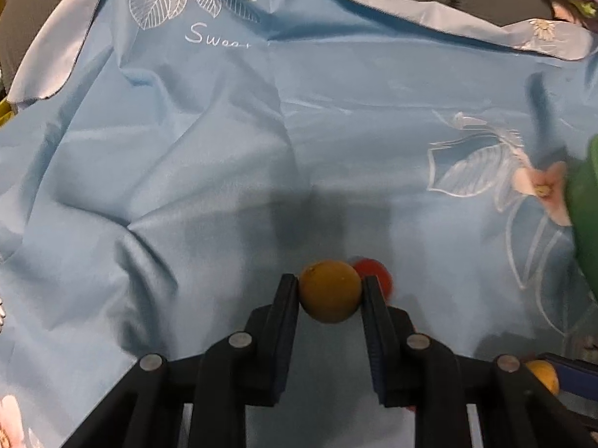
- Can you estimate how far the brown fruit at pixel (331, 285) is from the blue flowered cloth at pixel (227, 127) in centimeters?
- 14.2 cm
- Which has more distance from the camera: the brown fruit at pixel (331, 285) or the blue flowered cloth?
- the blue flowered cloth
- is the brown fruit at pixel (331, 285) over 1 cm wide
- yes
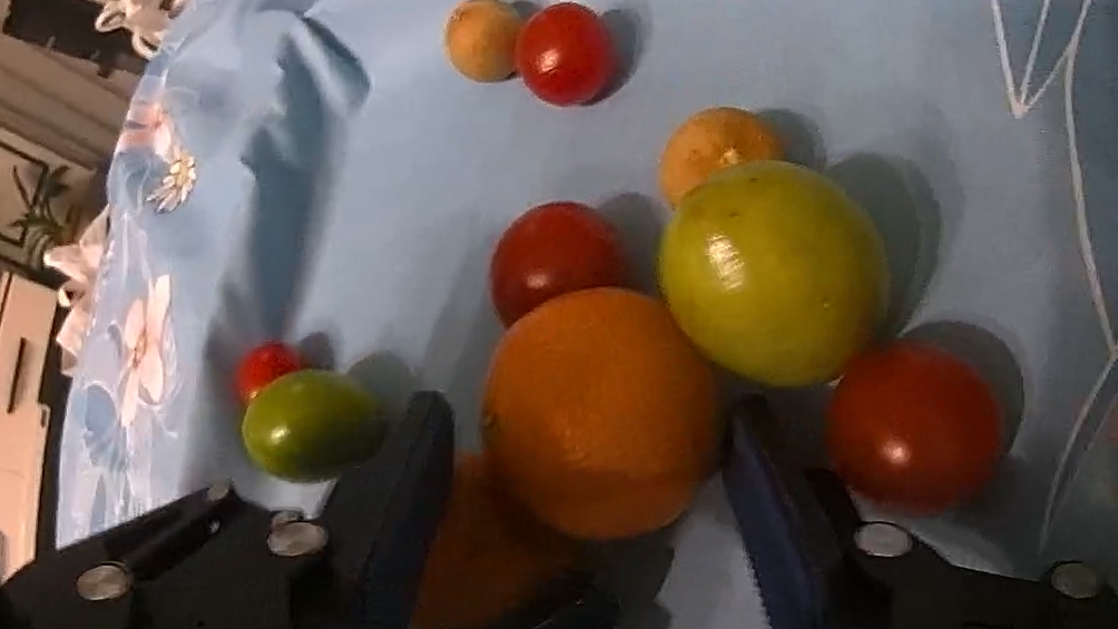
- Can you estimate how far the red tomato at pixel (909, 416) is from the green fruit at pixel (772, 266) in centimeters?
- 3.1 cm
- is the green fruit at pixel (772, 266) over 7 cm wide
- no
